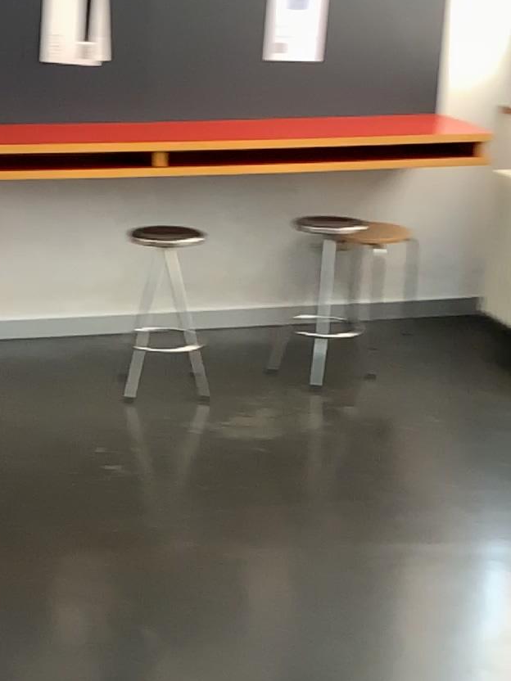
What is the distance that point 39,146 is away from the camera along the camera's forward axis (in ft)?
15.7

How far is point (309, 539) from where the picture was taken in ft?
12.0

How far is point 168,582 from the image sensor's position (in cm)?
337

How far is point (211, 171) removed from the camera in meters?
5.00

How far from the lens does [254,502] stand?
3.89 meters

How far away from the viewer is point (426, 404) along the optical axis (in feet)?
15.7

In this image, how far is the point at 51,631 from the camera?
3.11m
